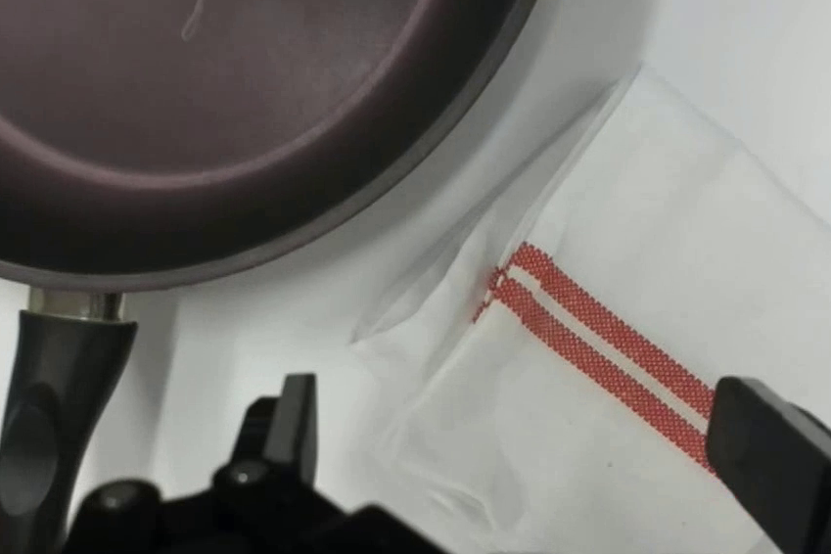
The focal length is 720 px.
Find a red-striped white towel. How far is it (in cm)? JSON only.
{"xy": [642, 275], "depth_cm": 27.8}
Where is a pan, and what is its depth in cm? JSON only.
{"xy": [115, 125], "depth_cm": 29.5}
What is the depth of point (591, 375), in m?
0.280
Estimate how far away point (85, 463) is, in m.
0.322
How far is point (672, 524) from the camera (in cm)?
28.2
